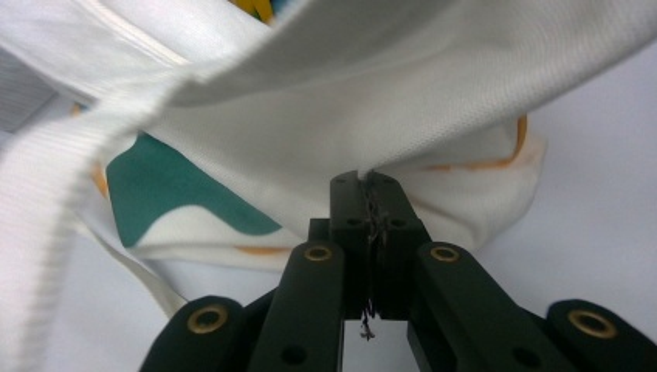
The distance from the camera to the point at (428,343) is 0.069 m.
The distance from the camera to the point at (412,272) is 0.077 m.
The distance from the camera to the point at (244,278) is 0.187 m.
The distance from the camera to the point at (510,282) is 0.169 m.
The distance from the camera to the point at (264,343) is 0.049 m.
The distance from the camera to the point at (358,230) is 0.078 m.
